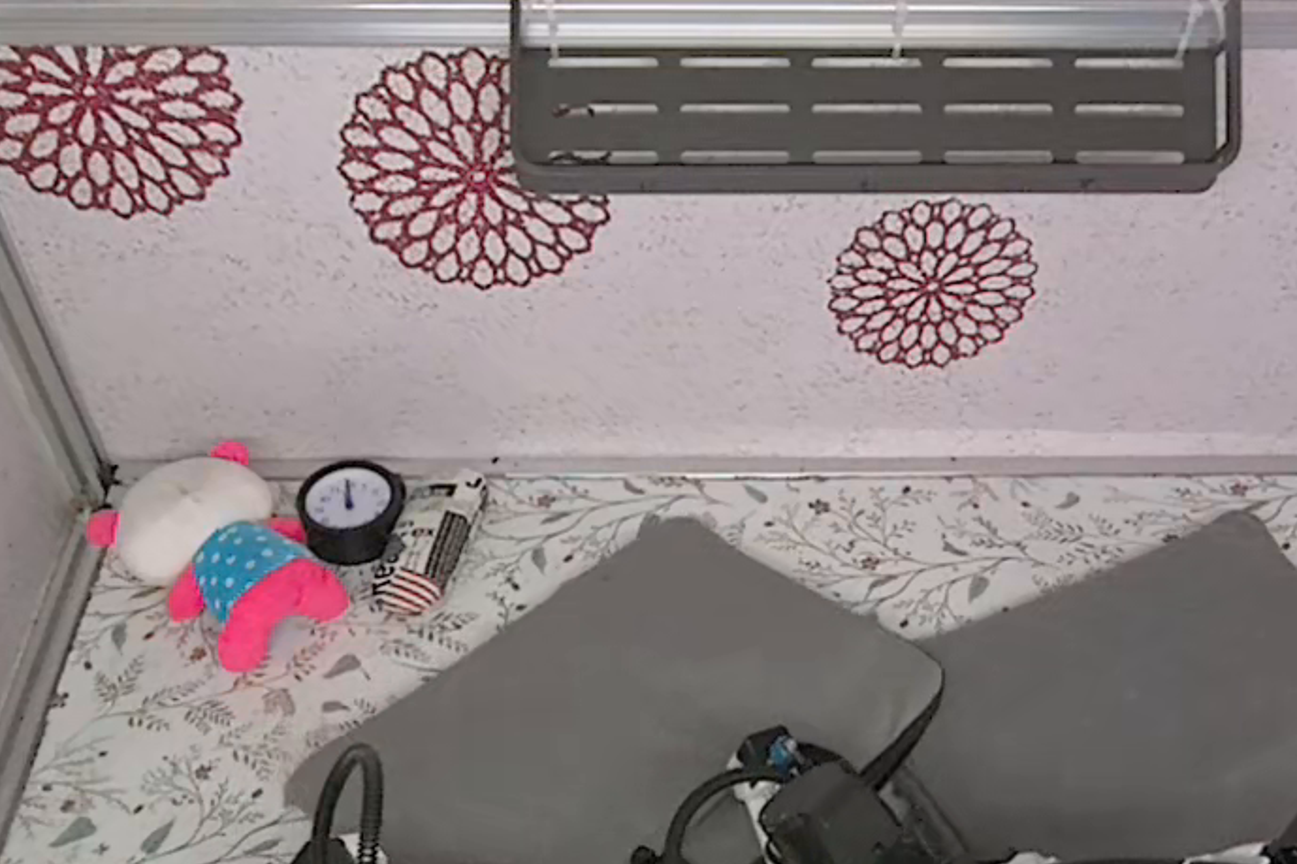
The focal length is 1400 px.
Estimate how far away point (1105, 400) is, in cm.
123.9
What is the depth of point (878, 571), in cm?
117.1
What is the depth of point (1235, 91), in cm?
91.9
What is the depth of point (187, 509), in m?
1.11
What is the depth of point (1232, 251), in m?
1.12
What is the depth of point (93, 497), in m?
1.26
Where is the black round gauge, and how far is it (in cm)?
(351, 514), 116.8 cm
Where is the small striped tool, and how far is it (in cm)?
(430, 556), 112.8 cm
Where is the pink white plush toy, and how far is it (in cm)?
(213, 528), 109.9 cm
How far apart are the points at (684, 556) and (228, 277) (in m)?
0.43
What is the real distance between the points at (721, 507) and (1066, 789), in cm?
39.4
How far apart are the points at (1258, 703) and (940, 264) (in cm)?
42.3
